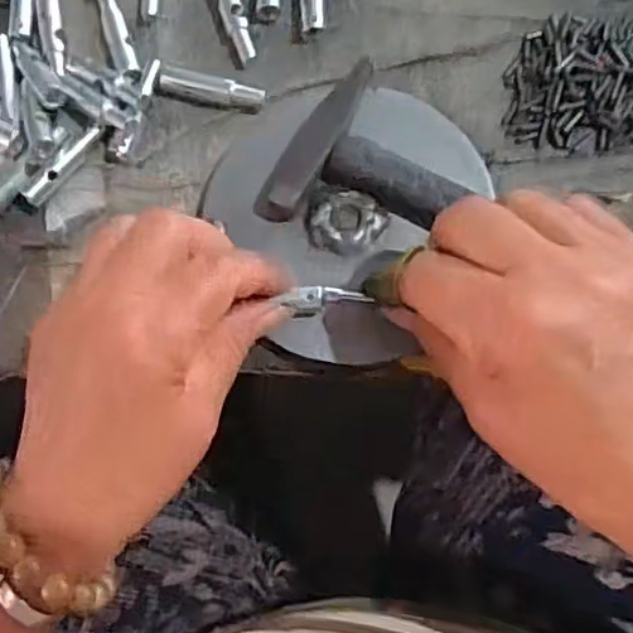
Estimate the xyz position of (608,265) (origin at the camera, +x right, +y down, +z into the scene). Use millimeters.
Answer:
(95, -17, 257)

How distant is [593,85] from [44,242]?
0.26 metres

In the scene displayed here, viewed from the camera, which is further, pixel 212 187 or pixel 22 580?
pixel 212 187

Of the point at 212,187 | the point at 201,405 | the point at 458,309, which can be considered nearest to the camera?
the point at 458,309

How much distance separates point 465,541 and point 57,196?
0.33 meters

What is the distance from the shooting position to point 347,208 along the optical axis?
1.107ft

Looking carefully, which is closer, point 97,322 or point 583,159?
point 97,322

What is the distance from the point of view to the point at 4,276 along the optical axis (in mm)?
347

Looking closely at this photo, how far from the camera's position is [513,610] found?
17.91 inches

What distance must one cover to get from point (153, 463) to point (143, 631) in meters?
0.24

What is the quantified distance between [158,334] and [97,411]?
3.6 centimetres

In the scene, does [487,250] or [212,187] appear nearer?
[487,250]

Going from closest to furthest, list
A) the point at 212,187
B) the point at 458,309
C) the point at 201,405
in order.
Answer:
the point at 458,309 < the point at 201,405 < the point at 212,187

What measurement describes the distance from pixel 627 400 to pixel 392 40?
0.20 metres

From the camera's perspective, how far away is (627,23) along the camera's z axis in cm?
36.2

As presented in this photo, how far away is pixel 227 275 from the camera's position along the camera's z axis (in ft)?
0.92

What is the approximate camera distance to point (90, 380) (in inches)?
10.55

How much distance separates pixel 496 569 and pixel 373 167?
27.2 centimetres

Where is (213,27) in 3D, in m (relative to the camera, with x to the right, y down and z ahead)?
(-0.051, -0.142, 0.368)

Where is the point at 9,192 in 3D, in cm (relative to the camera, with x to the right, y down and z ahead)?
(-14.6, -5.9, 34.8)

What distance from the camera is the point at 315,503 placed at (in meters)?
0.56

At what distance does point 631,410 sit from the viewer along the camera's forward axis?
0.25 meters

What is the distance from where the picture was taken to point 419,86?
36.0 centimetres
